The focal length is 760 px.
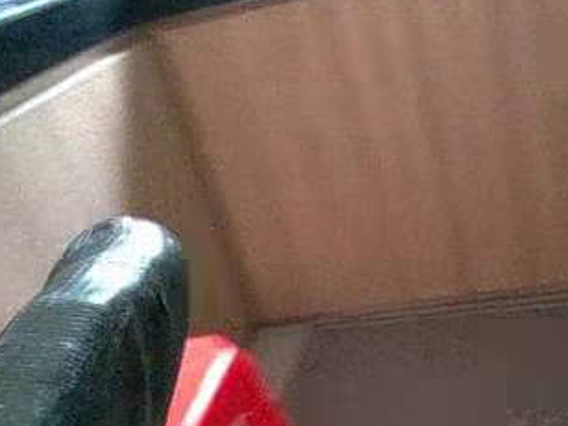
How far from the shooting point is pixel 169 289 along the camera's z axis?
9.4 centimetres

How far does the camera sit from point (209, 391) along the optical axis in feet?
2.308

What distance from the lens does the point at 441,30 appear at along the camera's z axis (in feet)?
3.727

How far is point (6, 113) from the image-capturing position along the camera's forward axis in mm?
928

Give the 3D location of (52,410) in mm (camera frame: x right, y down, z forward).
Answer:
(-19, 16, 65)

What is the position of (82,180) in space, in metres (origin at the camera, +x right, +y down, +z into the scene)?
(-0.268, -0.043, 1.050)

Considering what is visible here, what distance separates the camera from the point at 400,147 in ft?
4.064

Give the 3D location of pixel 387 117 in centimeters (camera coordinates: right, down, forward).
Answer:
(17.0, -15.5, 122.2)

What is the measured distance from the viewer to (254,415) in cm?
77.7

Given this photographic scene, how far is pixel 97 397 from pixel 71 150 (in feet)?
3.293

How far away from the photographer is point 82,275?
0.275 ft

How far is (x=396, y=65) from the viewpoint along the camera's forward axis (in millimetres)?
1179

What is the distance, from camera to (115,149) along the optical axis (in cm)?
112.8
